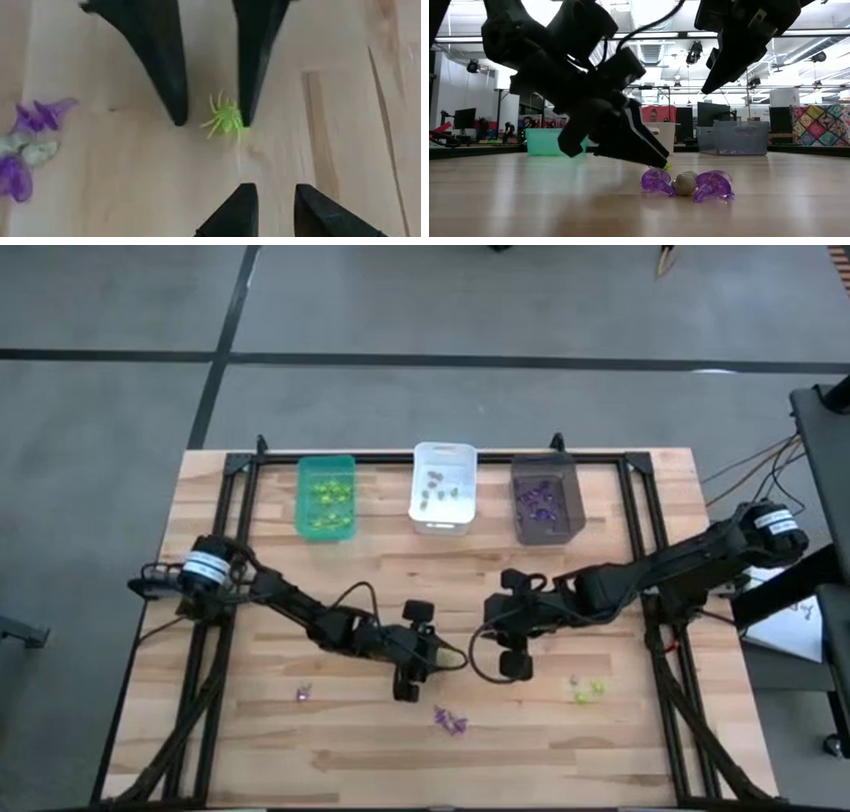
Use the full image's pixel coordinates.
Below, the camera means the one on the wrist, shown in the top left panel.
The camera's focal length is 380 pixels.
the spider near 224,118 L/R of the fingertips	Left.
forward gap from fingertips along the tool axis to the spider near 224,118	4.7 inches.
